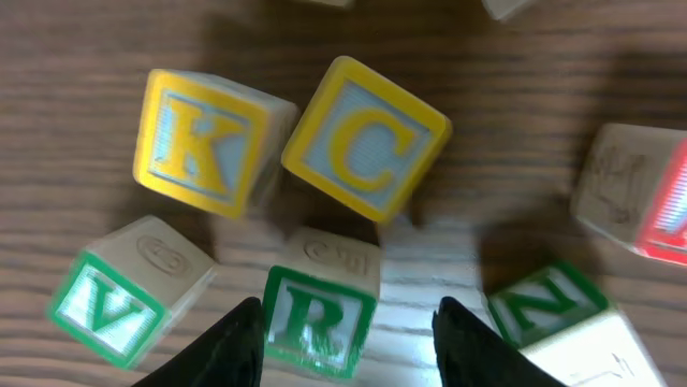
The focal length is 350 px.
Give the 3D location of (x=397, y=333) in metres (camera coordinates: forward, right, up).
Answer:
(0.128, 0.019, -0.051)

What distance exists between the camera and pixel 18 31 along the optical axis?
115 millimetres

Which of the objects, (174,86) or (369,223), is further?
(369,223)

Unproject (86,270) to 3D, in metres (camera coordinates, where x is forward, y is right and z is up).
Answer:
(0.099, -0.074, -0.022)

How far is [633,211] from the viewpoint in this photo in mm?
83

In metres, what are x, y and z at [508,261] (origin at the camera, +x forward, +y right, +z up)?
(0.116, 0.054, -0.022)

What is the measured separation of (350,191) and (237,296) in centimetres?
7.4

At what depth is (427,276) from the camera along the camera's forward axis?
12.0cm

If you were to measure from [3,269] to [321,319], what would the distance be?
0.460 feet

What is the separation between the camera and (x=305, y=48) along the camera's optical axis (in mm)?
106

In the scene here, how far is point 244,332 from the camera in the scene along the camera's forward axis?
0.079 metres

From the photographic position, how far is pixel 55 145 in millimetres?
124

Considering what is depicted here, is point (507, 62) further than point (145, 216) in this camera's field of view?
No

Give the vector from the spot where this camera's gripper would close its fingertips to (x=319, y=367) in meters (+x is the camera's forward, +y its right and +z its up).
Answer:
(0.002, -0.007, -0.015)

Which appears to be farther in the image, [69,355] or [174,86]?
[69,355]

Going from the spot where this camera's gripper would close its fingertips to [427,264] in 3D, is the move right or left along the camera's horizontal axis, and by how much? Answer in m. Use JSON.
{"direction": "right", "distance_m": 0.029}

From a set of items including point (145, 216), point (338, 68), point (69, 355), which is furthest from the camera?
point (69, 355)

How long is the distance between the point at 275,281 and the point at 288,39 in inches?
2.81

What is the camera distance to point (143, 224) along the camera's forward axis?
0.389 feet

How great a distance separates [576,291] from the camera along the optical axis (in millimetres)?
95

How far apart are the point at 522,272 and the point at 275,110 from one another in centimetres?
9.5

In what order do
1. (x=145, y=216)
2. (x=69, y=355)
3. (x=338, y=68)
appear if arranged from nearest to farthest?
(x=338, y=68), (x=145, y=216), (x=69, y=355)

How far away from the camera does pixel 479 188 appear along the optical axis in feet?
0.364

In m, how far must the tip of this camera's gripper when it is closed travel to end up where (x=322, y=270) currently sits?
0.014

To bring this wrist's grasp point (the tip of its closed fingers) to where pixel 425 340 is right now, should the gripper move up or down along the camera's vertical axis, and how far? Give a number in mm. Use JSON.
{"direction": "down", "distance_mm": 20}

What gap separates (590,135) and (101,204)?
0.546ft

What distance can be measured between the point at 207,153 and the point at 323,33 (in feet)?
0.165
